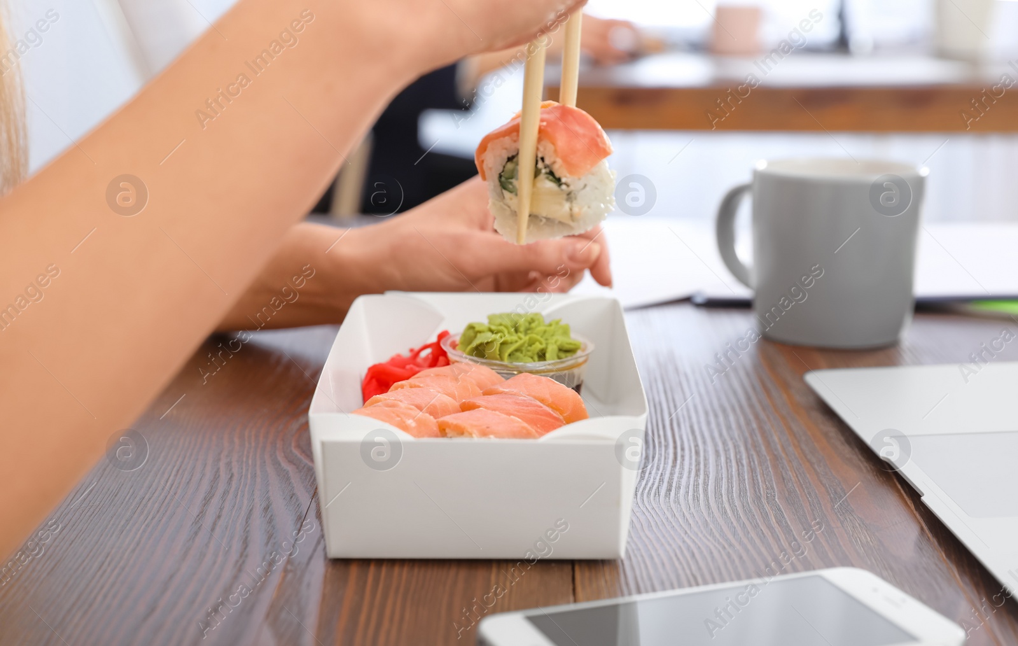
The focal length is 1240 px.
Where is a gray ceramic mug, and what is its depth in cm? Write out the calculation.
Pixel: (829, 250)
Opposite edges: (804, 160), (857, 347)
Size in pixels = sqrt((857 - 804)**2 + (347 - 160)**2) = 194 px
Actual size ~ 9.8 cm
Distance from the camera = focal length * actual size / size in pixels = 1240 * 9.8 / 194 = 62.6 cm
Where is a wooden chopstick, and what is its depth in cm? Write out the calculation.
Pixel: (529, 135)
Opposite edges: (518, 244), (541, 35)
Size in pixels = sqrt((541 - 518)**2 + (244 - 35)**2) = 210 px
Actual size ~ 7.7 cm
Distance from the camera = focal length * actual size / size in pixels = 1240 * 7.7 / 210 = 45.5 cm
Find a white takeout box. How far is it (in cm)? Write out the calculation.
Pixel: (476, 473)
Opposite edges: (312, 445), (641, 445)
Size in pixels = 641 - 312 = 329 px
Actual size ~ 10.8 cm
Distance from the camera = focal length * actual size / size in pixels = 1240 * 10.8 / 329 = 40.7 cm
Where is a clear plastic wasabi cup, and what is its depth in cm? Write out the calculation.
Pixel: (542, 368)
Opposite edges: (442, 347), (585, 369)
Size in pixels = sqrt((585 - 442)**2 + (369 - 347)**2) = 145 px
Actual size ~ 6.1 cm
Distance from the camera = focal length * actual size / size in pixels = 1240 * 6.1 / 145 = 52.2 cm
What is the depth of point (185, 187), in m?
0.361
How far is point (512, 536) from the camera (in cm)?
40.9
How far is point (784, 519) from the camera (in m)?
0.443
